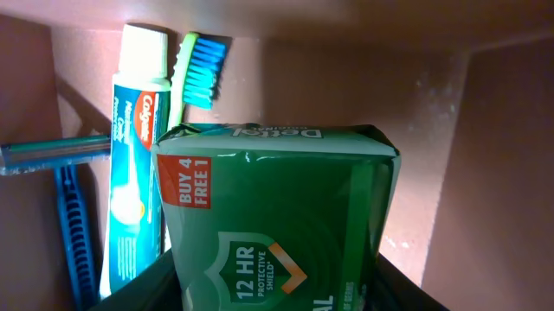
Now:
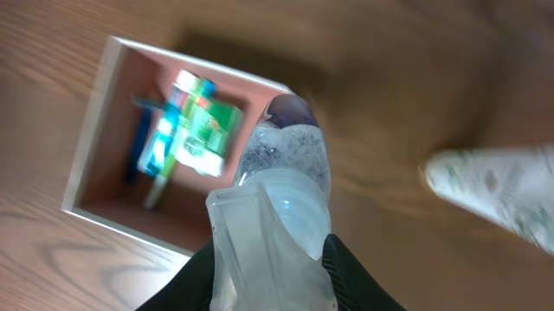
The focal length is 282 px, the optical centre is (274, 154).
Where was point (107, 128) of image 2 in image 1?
out of view
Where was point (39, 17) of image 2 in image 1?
out of view
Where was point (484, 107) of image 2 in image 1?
out of view
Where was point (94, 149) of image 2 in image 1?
out of view
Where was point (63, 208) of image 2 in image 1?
out of view
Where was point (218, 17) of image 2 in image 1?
out of view
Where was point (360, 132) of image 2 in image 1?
out of view
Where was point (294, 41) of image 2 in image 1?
out of view
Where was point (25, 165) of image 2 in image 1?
out of view
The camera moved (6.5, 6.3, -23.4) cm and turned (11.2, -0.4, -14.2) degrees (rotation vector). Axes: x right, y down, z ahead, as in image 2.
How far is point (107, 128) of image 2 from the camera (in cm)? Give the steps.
Same point in image 1: out of view, so can't triangulate
Estimated depth ≈ 31.0 cm
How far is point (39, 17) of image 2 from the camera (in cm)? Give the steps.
Same point in image 1: out of view, so can't triangulate
Estimated depth ≈ 39.0 cm
